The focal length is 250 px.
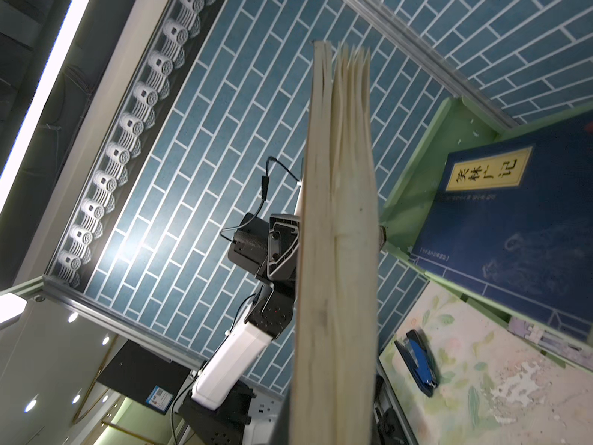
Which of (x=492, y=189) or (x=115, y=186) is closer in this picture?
(x=492, y=189)

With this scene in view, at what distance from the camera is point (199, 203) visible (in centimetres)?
71.8

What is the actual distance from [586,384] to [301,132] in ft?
2.266

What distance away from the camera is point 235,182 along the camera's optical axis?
2.330ft

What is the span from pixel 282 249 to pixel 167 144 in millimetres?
585

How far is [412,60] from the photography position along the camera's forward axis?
666mm

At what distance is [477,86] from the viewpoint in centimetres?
64.2

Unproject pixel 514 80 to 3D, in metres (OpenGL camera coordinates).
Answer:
(0.501, 0.304, -0.558)

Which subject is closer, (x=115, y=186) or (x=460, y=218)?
(x=460, y=218)

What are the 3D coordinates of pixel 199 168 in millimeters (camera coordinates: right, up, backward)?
(-252, 132, -704)

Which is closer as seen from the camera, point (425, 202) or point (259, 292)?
point (425, 202)

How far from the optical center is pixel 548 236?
154mm

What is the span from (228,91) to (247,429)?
72.1 cm

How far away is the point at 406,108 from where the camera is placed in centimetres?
68.3

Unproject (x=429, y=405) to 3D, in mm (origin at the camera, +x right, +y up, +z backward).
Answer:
(281, -360, -500)

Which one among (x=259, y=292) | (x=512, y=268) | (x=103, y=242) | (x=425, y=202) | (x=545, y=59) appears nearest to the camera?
(x=512, y=268)

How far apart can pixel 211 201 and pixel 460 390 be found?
70.3 centimetres

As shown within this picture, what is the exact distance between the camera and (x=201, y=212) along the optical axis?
722mm

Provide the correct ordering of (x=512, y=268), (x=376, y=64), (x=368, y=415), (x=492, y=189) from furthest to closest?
(x=376, y=64)
(x=492, y=189)
(x=512, y=268)
(x=368, y=415)

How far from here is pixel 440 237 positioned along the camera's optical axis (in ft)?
0.855

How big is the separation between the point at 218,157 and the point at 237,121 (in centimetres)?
10.2

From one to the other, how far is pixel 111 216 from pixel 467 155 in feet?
2.682

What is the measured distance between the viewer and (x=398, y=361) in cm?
64.4
